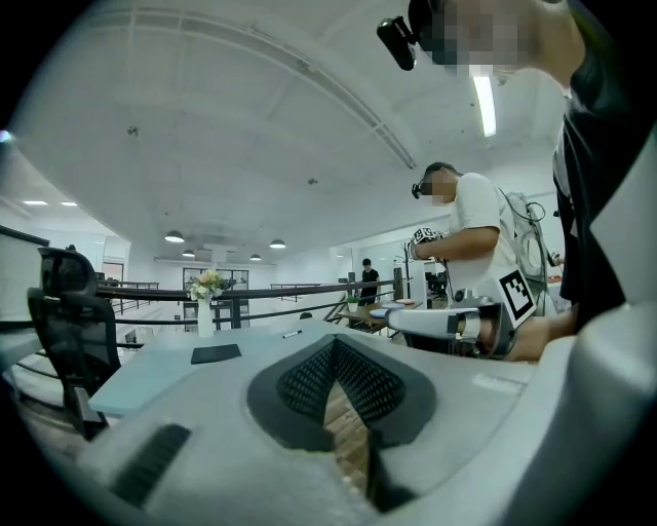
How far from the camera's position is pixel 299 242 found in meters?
5.520

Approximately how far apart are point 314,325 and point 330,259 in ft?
12.546

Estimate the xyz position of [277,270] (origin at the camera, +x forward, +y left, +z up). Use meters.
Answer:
(6.258, 2.355, -0.423)

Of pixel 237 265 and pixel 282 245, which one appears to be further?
pixel 237 265

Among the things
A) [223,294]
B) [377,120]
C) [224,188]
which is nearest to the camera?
[223,294]

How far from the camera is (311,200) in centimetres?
454.7

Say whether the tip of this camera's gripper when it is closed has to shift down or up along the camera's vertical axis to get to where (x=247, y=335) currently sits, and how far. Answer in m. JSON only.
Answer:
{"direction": "down", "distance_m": 0.421}

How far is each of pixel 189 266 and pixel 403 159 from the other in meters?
7.862

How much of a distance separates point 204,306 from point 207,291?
0.102 metres

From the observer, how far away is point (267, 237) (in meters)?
6.230

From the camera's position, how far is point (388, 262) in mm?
5000

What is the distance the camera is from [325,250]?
16.401 feet

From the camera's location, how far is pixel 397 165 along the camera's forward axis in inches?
123.99

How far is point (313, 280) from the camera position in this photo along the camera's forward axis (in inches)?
212.52

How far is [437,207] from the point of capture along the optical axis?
2.673 meters

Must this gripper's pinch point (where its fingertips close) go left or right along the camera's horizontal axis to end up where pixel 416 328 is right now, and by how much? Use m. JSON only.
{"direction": "right", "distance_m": 0.078}

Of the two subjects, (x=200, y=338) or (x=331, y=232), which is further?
(x=331, y=232)

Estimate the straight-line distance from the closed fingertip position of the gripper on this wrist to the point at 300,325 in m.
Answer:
1.153

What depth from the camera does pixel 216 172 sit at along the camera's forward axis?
109.22 inches

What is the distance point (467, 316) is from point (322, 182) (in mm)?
4228

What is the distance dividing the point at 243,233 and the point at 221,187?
9.103 ft

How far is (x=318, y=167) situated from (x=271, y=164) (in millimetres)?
1063

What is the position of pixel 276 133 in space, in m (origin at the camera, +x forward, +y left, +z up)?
(2.221, 1.025, 2.278)

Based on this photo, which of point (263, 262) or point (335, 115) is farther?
point (263, 262)

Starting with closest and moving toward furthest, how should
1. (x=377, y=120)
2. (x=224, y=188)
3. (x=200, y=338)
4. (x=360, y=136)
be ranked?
(x=200, y=338)
(x=377, y=120)
(x=360, y=136)
(x=224, y=188)

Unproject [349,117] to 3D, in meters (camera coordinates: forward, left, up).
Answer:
(2.001, -0.250, 2.335)

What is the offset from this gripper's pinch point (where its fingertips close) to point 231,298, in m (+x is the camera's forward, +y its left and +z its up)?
(1.016, 0.852, -0.259)
